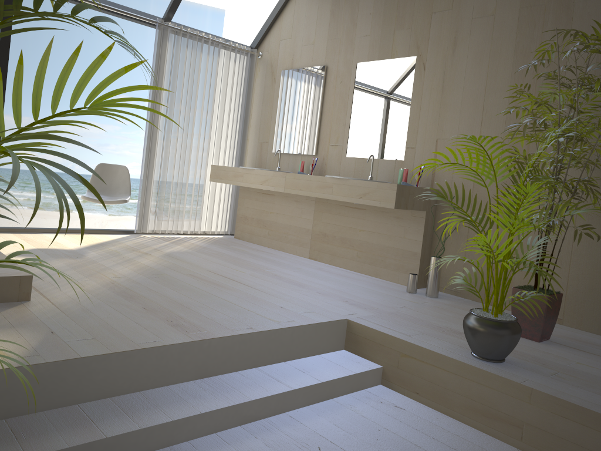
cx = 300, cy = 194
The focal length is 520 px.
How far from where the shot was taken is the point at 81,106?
46.5 feet

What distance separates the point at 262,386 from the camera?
88.0 inches

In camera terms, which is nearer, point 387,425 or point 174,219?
point 387,425

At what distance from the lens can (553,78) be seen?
3002mm

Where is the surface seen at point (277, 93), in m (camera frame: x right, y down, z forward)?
(-0.24, -1.07, 5.55)

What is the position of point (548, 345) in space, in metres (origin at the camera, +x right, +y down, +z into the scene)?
(1.33, 0.81, 2.78)

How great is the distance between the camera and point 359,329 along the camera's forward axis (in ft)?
9.13

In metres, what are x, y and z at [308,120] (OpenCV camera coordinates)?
(0.08, -0.73, 5.14)

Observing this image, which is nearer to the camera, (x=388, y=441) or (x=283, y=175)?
(x=388, y=441)

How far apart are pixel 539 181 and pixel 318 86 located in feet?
9.59

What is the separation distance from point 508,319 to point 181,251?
2870mm

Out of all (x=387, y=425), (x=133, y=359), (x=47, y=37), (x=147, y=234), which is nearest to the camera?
(x=133, y=359)

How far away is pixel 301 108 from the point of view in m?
5.22

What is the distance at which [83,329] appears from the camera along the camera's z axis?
219 cm

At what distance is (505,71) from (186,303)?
2.69 meters

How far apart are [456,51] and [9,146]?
3590mm

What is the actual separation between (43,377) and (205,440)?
61 centimetres

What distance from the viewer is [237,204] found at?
18.8 ft

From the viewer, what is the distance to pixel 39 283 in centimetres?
284

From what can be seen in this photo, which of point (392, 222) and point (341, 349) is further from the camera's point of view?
point (392, 222)

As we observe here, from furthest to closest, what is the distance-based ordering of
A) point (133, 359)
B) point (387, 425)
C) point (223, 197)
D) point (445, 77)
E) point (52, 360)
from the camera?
point (223, 197), point (445, 77), point (387, 425), point (133, 359), point (52, 360)

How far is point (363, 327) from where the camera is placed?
276 cm

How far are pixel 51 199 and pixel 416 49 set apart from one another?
12.5m
